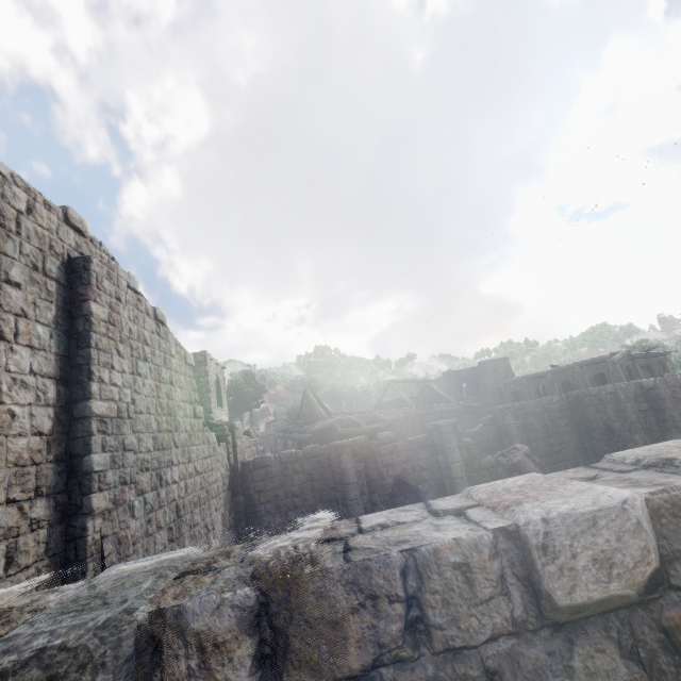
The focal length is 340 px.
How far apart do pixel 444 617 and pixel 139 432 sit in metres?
8.82

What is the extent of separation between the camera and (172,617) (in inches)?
58.5

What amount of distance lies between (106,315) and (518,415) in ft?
70.3

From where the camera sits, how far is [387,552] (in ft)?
5.16

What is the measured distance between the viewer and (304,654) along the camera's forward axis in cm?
146

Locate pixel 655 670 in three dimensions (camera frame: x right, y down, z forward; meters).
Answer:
(1.36, 1.42, 1.47)

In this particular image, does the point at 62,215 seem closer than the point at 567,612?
No

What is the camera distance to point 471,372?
152 feet

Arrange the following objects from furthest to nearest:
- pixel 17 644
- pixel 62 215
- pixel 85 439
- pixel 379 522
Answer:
pixel 62 215 > pixel 85 439 > pixel 379 522 > pixel 17 644

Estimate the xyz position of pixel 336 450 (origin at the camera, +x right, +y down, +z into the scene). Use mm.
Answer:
(-165, 4867, 15047)

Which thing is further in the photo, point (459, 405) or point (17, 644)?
point (459, 405)

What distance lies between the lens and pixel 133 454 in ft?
26.1

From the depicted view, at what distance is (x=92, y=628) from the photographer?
143cm

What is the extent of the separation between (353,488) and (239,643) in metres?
13.9

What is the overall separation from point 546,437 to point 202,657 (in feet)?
76.8

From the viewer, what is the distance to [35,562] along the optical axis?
201 inches

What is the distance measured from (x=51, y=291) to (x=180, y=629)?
7095 mm

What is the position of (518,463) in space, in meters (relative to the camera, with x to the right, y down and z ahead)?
(7.81, 5.38, 14.91)

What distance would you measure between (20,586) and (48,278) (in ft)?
20.4

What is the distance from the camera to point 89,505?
19.1ft

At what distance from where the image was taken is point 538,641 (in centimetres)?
149

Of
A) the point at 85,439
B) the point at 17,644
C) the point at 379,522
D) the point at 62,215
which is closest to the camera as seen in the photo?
the point at 17,644

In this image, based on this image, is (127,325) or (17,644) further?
(127,325)
